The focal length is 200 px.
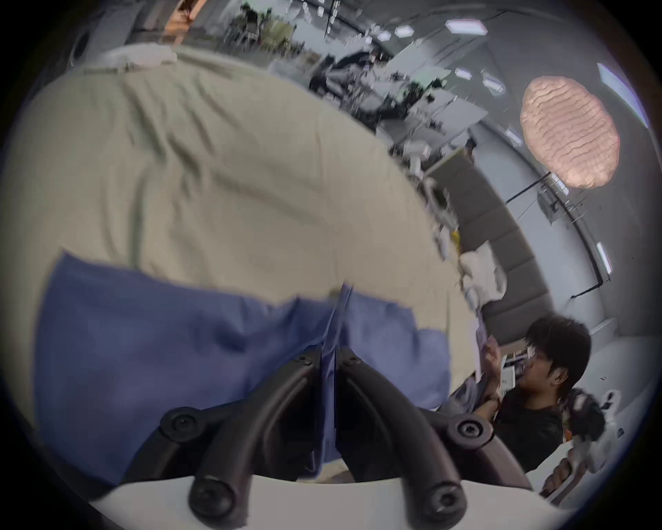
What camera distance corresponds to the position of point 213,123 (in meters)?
0.200

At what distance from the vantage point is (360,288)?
24.0 centimetres

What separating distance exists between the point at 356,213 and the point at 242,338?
26.0 centimetres

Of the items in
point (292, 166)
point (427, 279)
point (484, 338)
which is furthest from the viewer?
point (484, 338)

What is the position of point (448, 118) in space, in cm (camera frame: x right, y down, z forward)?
(182.1, -230.0, 210.4)

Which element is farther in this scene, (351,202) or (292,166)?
(351,202)

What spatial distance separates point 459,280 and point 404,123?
382.4 centimetres

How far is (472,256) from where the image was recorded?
0.712 metres

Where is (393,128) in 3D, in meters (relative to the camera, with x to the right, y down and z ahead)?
(1.278, -2.811, 3.234)

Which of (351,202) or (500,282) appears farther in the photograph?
(500,282)

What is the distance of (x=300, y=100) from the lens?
0.470 meters

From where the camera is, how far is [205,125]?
0.621 ft

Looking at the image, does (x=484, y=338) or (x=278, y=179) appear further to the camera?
(x=484, y=338)

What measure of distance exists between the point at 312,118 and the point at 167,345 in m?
0.574

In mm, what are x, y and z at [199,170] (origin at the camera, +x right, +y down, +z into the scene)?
(-140, -101, 160)

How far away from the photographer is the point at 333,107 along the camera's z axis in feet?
2.313

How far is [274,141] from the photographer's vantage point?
0.271 metres

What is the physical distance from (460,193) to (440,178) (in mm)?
188

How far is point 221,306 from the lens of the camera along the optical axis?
128mm

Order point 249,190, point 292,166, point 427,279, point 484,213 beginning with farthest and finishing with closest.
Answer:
point 484,213 → point 427,279 → point 292,166 → point 249,190

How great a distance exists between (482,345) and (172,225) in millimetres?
833

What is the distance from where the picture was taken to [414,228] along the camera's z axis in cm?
49.3

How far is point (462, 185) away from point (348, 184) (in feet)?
3.127
